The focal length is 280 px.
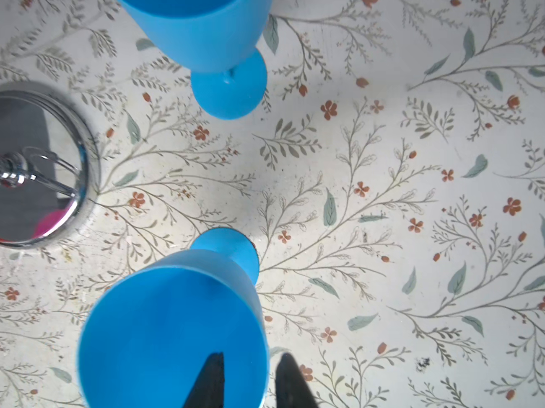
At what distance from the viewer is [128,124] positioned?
0.899 feet

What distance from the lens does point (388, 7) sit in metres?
0.28

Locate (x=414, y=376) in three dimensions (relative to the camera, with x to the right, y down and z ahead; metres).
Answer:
(0.142, 0.163, 0.293)

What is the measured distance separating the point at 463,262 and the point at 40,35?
1.547ft

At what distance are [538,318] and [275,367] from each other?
0.26m

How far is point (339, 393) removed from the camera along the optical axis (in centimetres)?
29.0

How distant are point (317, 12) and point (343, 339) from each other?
30.3cm

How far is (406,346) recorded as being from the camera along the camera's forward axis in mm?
292

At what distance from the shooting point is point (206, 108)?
10.87 inches

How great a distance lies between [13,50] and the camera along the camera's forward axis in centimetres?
26.6

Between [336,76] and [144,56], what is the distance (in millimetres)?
191

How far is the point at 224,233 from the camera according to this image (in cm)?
27.8

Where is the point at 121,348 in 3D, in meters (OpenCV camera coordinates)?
(-0.079, 0.071, 0.140)

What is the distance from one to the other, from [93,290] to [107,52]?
0.743 feet

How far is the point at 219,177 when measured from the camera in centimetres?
28.0

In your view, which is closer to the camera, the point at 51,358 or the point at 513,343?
the point at 51,358

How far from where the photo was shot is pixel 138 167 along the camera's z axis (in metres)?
0.28

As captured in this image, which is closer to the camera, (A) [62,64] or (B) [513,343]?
(A) [62,64]

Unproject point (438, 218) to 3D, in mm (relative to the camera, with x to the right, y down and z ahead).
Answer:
(161, 13, 290)

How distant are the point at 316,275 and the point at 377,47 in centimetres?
21.7
